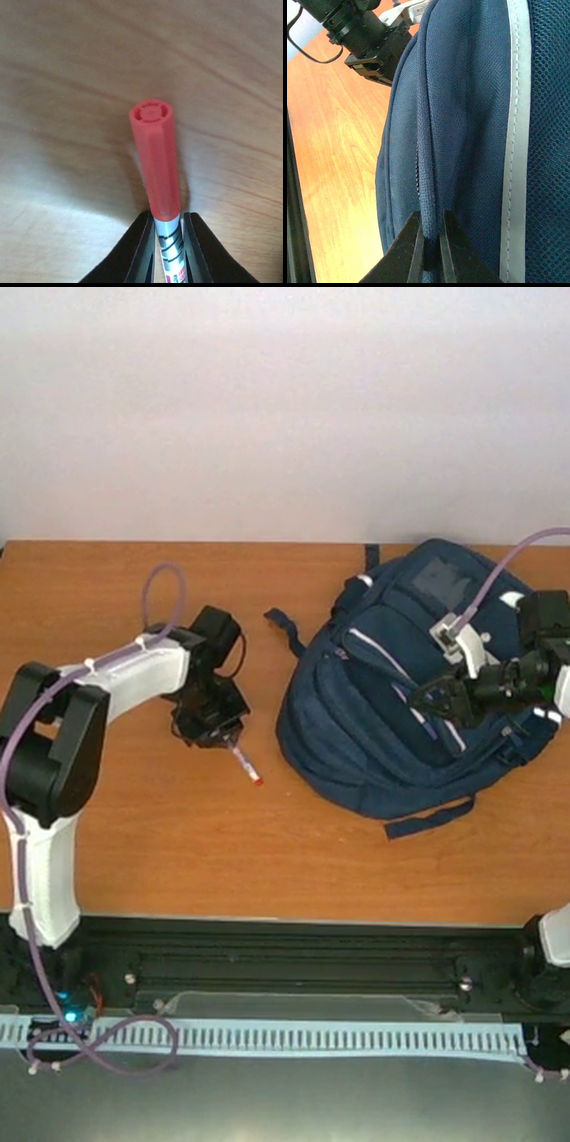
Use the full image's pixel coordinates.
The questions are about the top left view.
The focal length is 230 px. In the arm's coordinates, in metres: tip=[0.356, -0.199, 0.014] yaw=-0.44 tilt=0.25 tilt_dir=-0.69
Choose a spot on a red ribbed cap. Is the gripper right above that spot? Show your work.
Red ribbed cap: pixel (154, 159)
Spot straight below the gripper: (170, 225)
Offset right in the image ≈ -0.006 m
Offset up in the image ≈ 0.037 m
Image right, in the arm's axes = (cos(yaw), sin(yaw)) = (cos(-0.44), sin(-0.44)) = (0.905, -0.426)
Image up, in the arm's axes = (-sin(yaw), cos(yaw)) = (0.426, 0.905)
Move = offset right × image right + offset up × image up = -0.006 × (0.905, -0.426) + 0.037 × (0.426, 0.905) = (0.010, 0.036) m
Goal = tip + move = (0.356, -0.199) + (0.010, 0.036) = (0.366, -0.163) m
Distance to move = √(0.010² + 0.036²) = 0.037 m
Lined up (within 0.02 m)? 0.037 ≥ 0.02, so no
